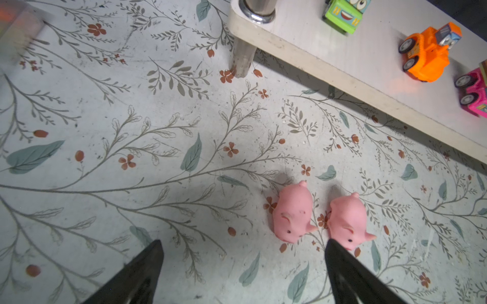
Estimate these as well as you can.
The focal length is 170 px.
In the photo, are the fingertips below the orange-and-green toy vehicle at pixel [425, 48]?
yes
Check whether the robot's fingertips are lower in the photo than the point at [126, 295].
no
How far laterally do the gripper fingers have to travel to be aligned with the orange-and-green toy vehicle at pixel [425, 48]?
right by 6.7 inches
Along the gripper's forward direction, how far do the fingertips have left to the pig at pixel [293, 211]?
1.7 inches
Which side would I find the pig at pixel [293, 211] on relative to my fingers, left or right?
right
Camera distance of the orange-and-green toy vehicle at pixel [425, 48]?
6.2 inches
